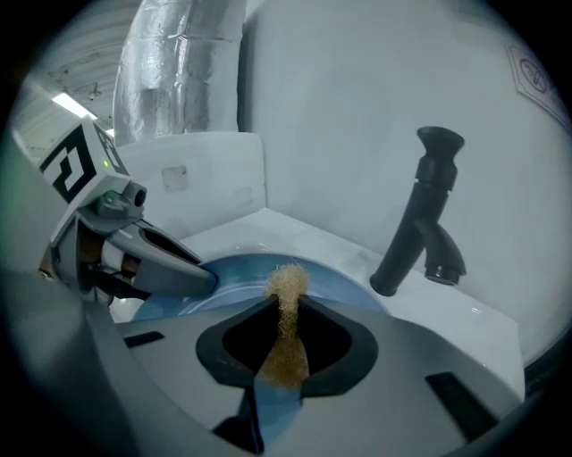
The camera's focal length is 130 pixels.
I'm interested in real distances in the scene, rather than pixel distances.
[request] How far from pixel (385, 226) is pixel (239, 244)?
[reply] 28.9 cm.
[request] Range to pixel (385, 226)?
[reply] 22.4 cm.
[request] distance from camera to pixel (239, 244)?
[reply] 26.2 cm.
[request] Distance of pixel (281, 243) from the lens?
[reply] 26.4 cm.
